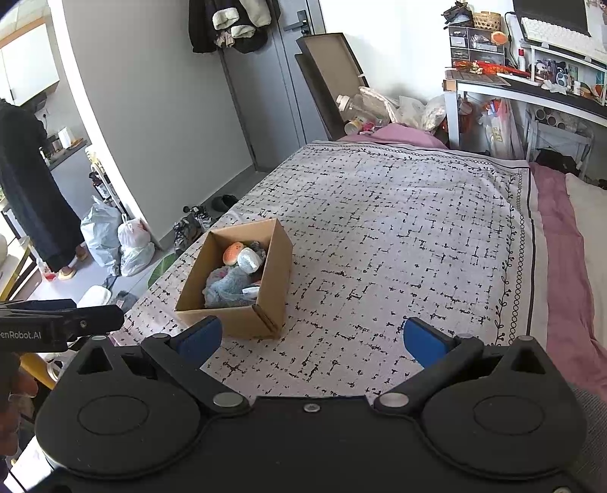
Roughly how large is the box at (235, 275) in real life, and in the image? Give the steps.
True size: about 17.8 cm
Edge pixels: (190, 270), (289, 283)
Apparent size = sqrt((289 - 190)^2 + (283 - 270)^2) = 100 px
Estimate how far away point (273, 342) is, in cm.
42.9
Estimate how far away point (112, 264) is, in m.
1.39
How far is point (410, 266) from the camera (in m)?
0.47
